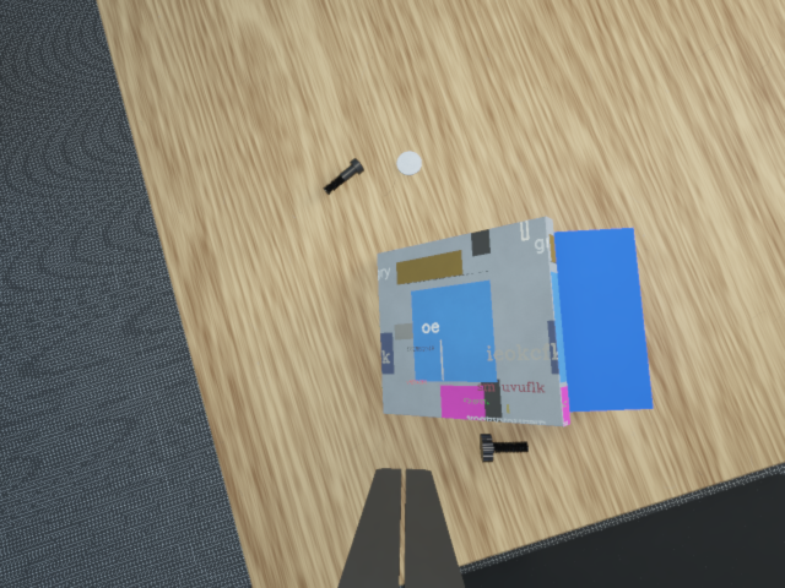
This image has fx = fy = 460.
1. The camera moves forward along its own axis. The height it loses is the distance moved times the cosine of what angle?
7°
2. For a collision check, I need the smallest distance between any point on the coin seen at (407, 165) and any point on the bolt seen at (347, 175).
32 millimetres
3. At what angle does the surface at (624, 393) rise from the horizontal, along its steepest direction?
0°
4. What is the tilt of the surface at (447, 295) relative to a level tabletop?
37°
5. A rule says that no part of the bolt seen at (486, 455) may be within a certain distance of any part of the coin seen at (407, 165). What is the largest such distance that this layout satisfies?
250 millimetres
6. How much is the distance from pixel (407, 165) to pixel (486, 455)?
276 millimetres
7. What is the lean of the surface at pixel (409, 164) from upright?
90°
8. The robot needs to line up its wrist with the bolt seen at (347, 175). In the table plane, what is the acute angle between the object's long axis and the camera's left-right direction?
39°
